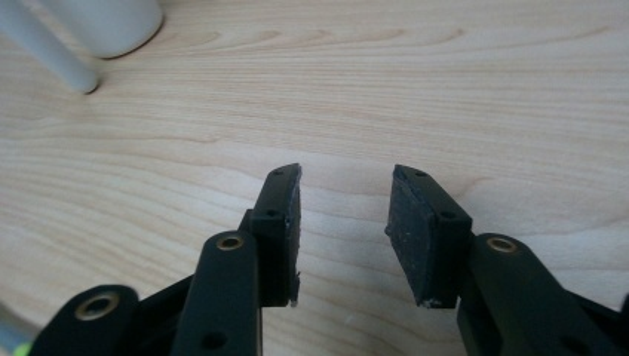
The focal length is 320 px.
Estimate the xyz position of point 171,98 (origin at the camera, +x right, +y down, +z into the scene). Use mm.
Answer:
(-94, -52, 212)

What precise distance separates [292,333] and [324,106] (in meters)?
0.113

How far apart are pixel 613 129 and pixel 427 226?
117 millimetres

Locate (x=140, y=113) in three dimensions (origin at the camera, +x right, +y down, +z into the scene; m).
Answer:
(-0.114, -0.042, 0.211)

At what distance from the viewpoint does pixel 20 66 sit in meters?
0.294

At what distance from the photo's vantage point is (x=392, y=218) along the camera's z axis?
0.123 m

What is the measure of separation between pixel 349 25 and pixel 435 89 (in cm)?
7.9

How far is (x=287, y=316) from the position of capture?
4.81 inches

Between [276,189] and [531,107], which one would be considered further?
[531,107]

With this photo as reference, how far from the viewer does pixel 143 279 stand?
5.69 inches

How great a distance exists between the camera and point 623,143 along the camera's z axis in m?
0.129

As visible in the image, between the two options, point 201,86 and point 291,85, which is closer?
point 291,85

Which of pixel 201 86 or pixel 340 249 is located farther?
pixel 201 86

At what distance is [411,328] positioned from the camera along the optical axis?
0.365 feet

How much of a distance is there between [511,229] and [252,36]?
0.653ft

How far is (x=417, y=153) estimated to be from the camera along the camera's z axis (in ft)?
0.485

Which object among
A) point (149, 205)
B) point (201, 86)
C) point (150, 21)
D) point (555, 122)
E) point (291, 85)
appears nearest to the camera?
point (555, 122)

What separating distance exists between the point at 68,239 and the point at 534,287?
0.201 meters

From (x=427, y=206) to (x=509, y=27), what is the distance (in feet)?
0.508

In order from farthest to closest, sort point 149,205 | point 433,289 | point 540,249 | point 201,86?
point 201,86 → point 149,205 → point 540,249 → point 433,289

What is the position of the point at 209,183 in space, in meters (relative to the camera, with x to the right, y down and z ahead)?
(-0.053, 0.003, 0.166)

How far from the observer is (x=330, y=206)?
14.3 cm

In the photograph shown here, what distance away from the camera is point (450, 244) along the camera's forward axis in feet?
0.243
